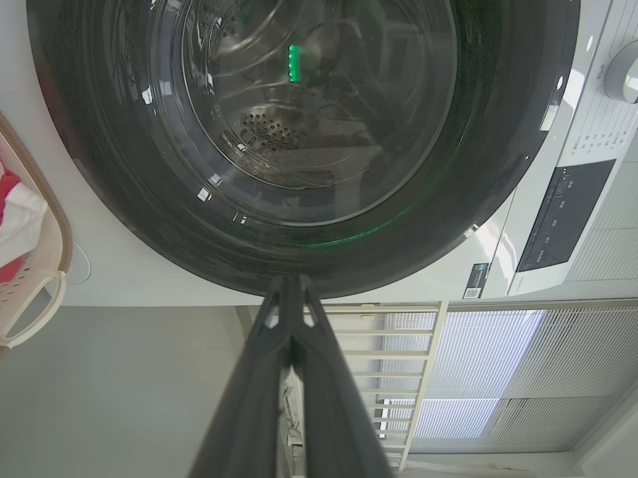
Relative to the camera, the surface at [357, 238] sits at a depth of 15.0 in.
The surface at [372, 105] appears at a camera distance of 13.2 in.
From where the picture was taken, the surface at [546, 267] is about 17.5 in away.
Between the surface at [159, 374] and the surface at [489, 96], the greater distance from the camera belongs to the surface at [159, 374].
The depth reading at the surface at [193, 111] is 13.6 in.
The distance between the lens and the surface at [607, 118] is 13.0 in.
